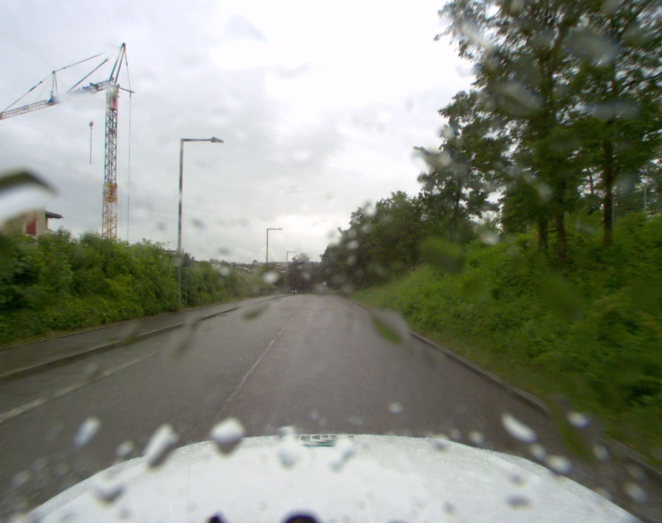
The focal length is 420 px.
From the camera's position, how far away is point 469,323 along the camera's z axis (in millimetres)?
9568

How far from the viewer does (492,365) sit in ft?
21.9

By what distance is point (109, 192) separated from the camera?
4560cm

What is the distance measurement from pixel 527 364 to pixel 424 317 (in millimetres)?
5240

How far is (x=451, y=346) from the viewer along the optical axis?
873 centimetres

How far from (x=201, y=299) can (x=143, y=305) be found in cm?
753

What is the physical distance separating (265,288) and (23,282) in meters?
41.5

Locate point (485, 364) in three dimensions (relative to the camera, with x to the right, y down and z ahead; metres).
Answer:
(2.47, 1.66, 6.77)

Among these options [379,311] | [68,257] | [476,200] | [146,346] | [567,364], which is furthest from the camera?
[476,200]

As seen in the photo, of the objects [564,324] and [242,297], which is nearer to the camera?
[564,324]

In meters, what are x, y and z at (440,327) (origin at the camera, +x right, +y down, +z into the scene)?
(2.83, 1.70, 10.87)

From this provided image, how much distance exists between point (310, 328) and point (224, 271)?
20004mm

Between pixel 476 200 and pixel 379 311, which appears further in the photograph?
pixel 476 200

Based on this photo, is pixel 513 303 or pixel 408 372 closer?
pixel 408 372

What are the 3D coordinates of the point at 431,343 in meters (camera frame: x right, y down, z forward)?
(2.22, 1.83, 9.31)

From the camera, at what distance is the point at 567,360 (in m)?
5.44

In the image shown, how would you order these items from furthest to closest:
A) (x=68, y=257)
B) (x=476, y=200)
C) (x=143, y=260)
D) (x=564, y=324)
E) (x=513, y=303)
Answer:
(x=476, y=200)
(x=143, y=260)
(x=68, y=257)
(x=513, y=303)
(x=564, y=324)

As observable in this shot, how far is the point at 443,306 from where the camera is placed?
11629 millimetres

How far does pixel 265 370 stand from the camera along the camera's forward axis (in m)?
6.90

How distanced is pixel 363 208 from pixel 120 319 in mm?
53470

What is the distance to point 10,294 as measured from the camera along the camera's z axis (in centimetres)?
913

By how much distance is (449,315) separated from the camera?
35.5ft

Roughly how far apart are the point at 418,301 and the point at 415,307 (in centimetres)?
58
